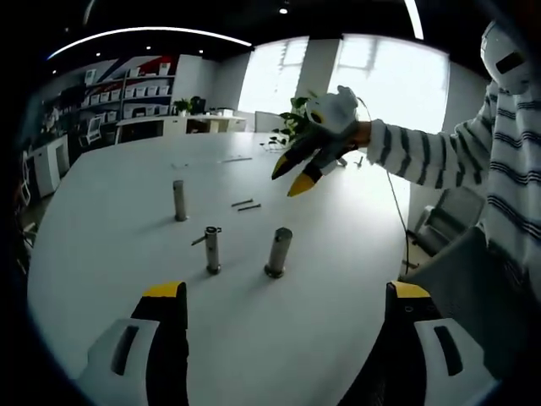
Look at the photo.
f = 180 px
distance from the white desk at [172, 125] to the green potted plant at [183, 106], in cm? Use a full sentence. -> The distance separating the white desk at [172, 125] and the green potted plant at [183, 106] is roughly 57.8 centimetres.
